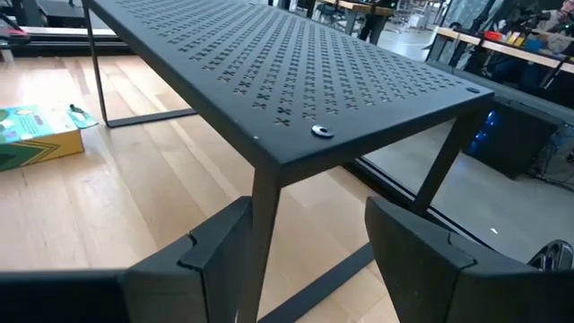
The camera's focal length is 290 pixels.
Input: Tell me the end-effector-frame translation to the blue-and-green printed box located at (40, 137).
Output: Left: 9.7 in; down: 0.9 in; forward: 6.7 in.
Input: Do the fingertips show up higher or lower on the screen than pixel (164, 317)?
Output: Higher.
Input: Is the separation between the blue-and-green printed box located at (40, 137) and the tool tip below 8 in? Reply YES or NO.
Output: NO.
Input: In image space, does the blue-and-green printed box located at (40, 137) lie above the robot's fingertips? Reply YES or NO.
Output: YES.
